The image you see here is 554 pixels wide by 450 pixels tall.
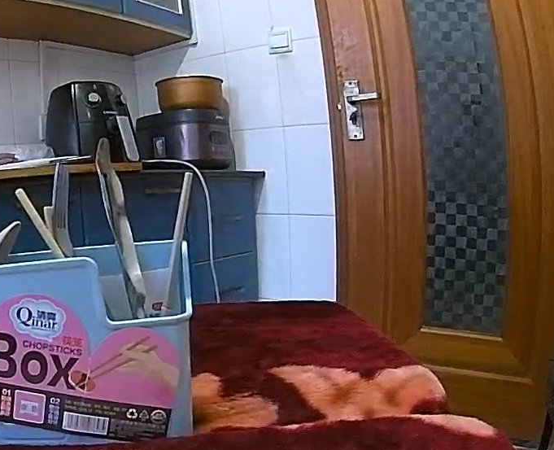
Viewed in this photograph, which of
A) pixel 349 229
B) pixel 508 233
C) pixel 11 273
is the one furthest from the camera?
pixel 349 229

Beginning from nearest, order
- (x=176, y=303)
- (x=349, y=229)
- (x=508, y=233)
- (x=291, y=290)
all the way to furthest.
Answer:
(x=176, y=303) → (x=508, y=233) → (x=349, y=229) → (x=291, y=290)

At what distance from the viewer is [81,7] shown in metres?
1.319

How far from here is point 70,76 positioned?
5.355 ft

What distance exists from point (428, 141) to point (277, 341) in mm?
1136

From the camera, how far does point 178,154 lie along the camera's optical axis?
1560 millimetres

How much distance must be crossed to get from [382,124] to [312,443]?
130.1 centimetres

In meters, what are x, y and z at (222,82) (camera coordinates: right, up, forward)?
(-0.170, 0.522, 1.774)

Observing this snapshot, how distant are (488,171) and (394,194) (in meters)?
0.298

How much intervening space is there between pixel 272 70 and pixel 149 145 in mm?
497

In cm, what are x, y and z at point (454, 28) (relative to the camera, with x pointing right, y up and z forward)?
(55.6, 60.3, 135.8)

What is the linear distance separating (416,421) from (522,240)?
48.79 inches

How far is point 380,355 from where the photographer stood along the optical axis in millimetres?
403

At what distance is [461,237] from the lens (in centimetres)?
140.9

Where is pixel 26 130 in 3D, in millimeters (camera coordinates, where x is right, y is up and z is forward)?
(-776, 341, 1460)

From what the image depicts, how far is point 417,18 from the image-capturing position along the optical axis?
1390 mm

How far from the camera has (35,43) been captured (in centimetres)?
149.9

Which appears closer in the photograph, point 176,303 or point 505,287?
point 176,303

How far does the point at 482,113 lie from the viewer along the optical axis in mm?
1361

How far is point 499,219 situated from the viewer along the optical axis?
53.70 inches

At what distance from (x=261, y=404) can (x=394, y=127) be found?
1.244m

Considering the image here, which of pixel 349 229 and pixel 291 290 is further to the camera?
pixel 291 290

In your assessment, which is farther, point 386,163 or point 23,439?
point 386,163
